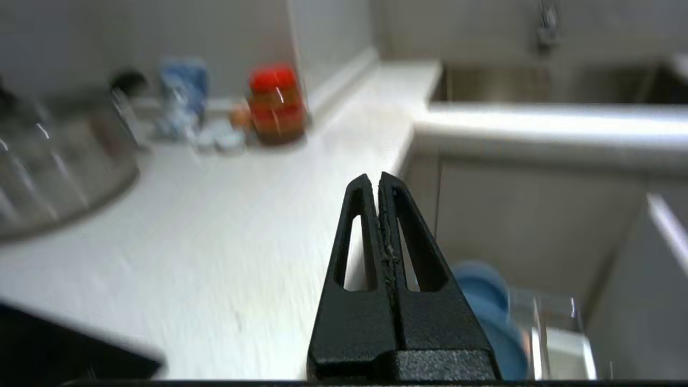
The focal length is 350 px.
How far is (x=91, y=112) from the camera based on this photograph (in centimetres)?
45.5

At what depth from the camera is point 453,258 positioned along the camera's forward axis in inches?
28.07

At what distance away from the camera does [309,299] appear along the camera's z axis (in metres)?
0.304

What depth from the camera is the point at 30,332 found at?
0.947ft

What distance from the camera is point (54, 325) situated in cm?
29.4
